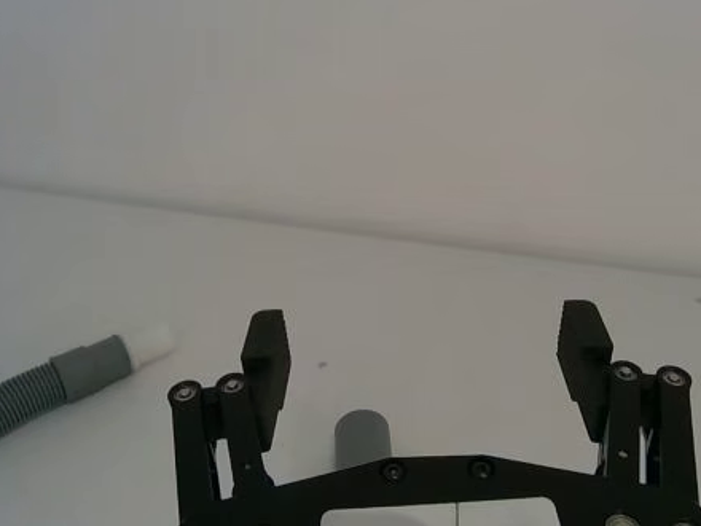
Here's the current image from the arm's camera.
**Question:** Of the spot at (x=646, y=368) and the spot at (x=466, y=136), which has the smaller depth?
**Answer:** spot at (x=646, y=368)

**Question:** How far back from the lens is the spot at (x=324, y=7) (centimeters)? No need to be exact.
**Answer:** 41

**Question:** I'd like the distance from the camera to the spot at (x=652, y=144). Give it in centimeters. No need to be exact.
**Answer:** 41

